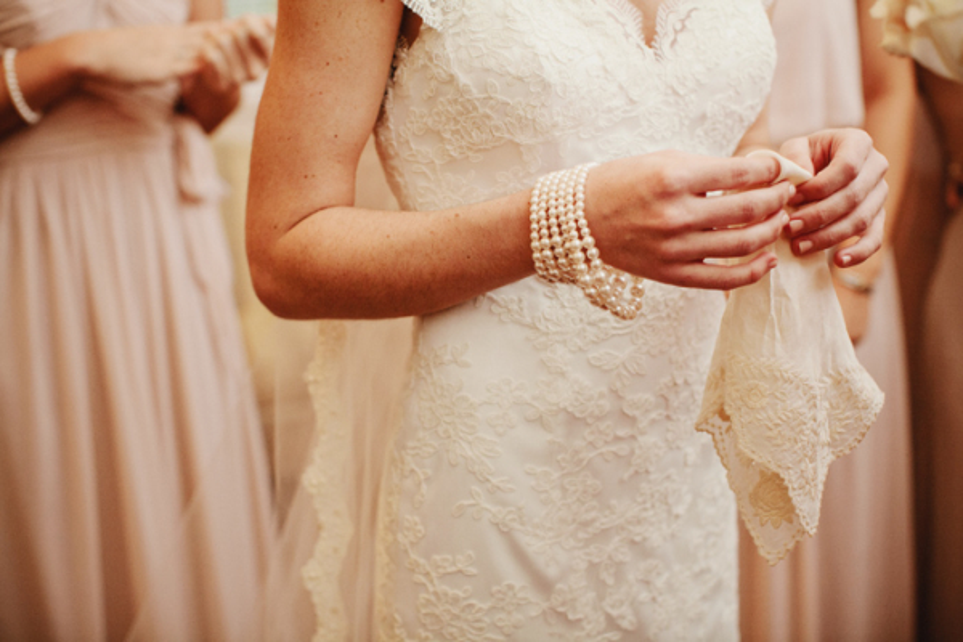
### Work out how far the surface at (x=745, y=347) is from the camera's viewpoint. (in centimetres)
57 centimetres

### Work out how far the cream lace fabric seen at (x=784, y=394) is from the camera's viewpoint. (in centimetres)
55 centimetres

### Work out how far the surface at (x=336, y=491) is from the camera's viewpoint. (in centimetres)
73 centimetres

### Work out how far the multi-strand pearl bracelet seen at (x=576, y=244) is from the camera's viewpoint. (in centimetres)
51 centimetres

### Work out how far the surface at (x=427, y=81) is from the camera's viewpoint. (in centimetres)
57 centimetres

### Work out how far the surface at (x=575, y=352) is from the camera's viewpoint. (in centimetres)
62 centimetres

